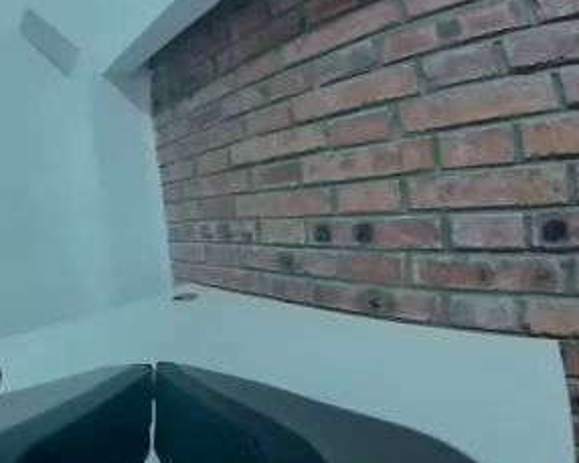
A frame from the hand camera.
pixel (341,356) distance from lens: 437 millimetres
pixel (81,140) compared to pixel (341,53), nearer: pixel (341,53)
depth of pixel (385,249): 536 millimetres
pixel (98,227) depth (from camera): 714 millimetres
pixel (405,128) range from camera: 489 millimetres
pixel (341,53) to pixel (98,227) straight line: 707 millimetres
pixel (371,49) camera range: 489 millimetres
